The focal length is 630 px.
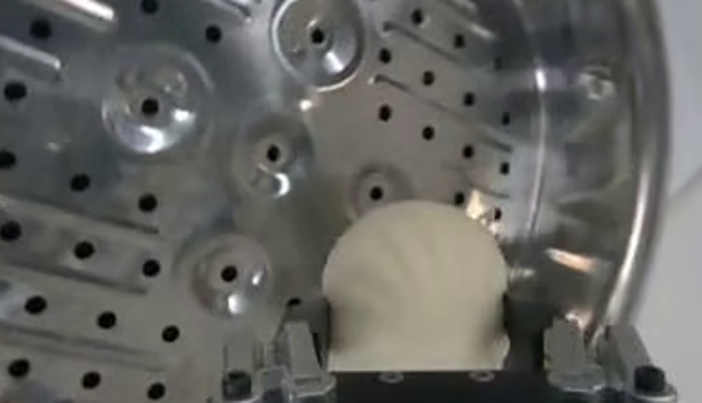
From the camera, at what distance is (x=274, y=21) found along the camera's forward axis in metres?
0.251

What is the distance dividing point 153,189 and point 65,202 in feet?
0.097

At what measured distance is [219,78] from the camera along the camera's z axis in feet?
0.801

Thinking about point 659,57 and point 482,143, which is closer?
point 659,57

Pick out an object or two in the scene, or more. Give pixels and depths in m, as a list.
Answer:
- baozi (413, 284): 0.233 m
- steamer (122, 94): 0.230 m

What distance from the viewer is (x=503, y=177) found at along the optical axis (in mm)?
299

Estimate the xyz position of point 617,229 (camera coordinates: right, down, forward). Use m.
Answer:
(0.116, 0.012, 0.265)

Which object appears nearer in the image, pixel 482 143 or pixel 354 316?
pixel 354 316

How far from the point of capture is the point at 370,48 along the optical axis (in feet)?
0.887

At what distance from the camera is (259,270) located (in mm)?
259

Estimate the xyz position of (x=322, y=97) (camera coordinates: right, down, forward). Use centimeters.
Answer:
(-1.2, -4.4, 26.3)

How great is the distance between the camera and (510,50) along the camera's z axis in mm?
298

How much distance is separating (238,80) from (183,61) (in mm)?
22

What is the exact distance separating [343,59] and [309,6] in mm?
26

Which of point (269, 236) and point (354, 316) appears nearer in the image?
point (354, 316)

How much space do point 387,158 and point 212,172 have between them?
0.076 metres

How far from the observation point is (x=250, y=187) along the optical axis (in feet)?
0.831

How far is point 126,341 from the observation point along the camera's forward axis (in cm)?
24.3
